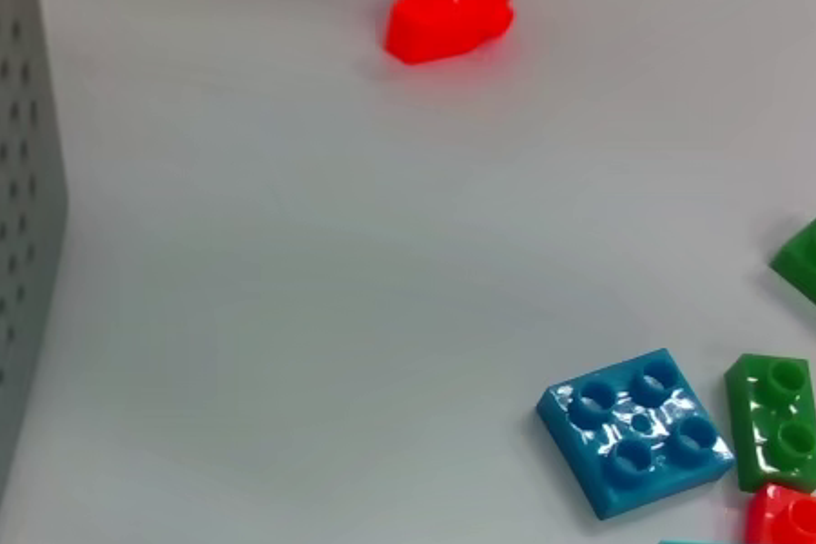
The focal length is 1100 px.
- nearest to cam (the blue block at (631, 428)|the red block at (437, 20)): The blue block.
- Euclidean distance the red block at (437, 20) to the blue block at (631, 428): 12.8cm.
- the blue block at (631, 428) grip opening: 3.3cm.
